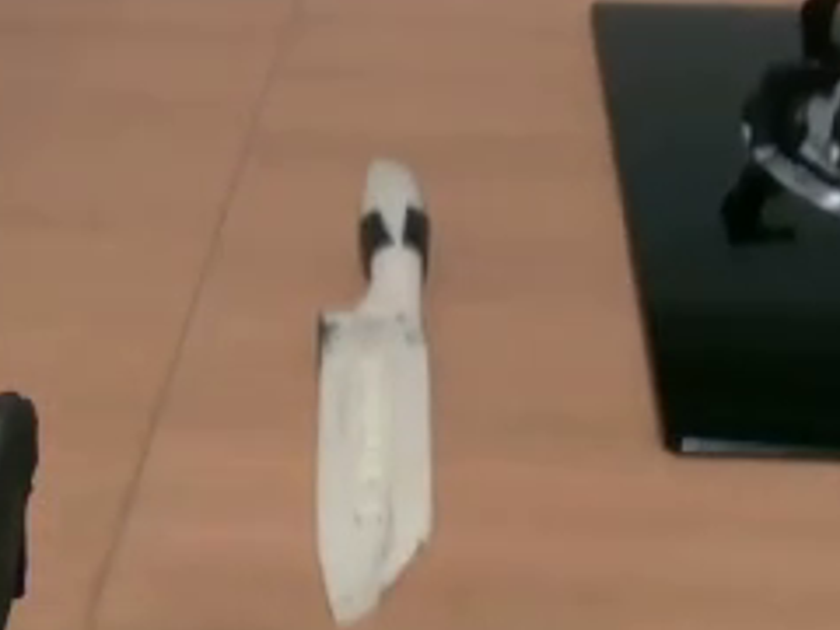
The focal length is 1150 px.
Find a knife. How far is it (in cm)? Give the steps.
Pixel: (376, 442)
Edges: (320, 393), (428, 393)
Size in the image = 428 - 320 = 108 px
Real size ≈ 3.9 cm
Depth = focal length * real size / size in the image = 1150 * 3.9 / 108 = 41.5 cm
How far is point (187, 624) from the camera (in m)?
0.360
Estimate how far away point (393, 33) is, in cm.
63.1
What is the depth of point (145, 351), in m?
0.439
